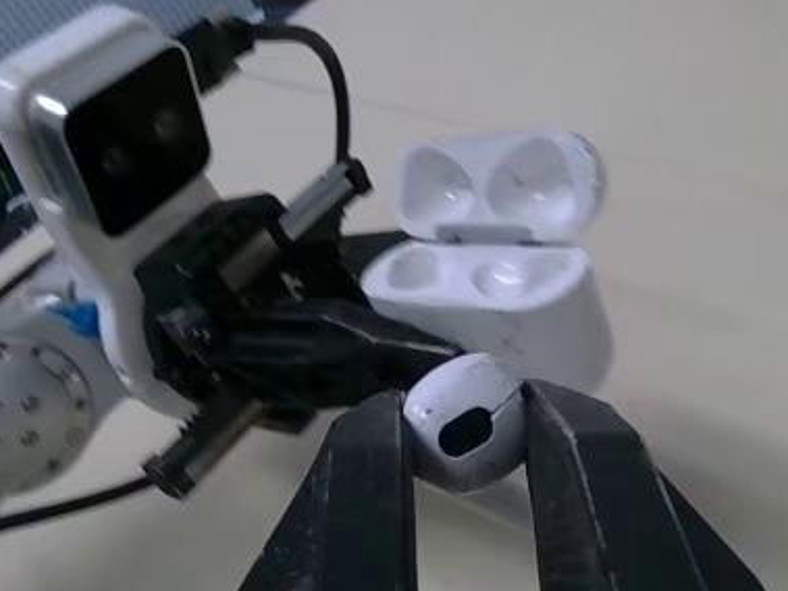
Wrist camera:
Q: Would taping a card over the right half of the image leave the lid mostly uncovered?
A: no
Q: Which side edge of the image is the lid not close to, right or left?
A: left
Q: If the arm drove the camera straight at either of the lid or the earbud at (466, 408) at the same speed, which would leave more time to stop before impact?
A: the lid
